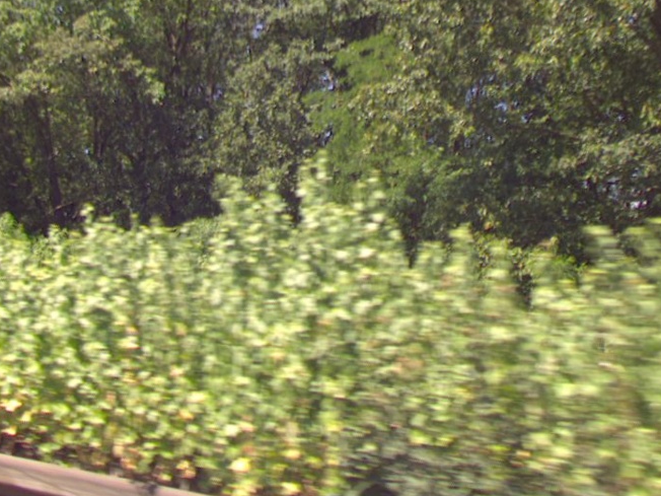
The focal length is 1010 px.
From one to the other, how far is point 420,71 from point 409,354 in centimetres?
2803

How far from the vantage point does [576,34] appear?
2657 cm

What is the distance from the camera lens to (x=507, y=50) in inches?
1305

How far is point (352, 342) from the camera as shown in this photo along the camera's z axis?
302 centimetres

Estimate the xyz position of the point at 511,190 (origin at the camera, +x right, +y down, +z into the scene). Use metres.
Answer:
(5.86, -1.84, 34.11)

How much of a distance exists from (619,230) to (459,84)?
7.83 metres

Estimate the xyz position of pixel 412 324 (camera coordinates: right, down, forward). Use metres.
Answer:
(0.26, 0.24, 3.32)

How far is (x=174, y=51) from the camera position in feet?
181

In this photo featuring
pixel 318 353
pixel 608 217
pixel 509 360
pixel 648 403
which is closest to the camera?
pixel 648 403

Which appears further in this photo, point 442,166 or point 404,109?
point 442,166

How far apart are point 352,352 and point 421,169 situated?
31309 millimetres

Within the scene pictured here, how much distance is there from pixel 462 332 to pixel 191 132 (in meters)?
45.3

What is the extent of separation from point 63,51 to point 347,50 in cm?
1196

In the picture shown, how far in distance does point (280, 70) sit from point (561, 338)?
1518 inches

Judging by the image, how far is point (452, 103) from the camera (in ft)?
101

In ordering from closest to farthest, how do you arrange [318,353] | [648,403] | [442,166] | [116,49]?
1. [648,403]
2. [318,353]
3. [442,166]
4. [116,49]

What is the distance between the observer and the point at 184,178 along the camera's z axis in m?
46.2

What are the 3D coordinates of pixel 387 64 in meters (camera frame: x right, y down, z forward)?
(1.94, -6.29, 36.02)

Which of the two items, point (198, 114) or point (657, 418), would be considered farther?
point (198, 114)

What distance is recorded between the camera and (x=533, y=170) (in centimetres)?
3241

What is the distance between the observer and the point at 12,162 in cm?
5411

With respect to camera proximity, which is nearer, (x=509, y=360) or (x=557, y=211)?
(x=509, y=360)

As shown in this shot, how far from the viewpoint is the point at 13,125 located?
64.3 metres
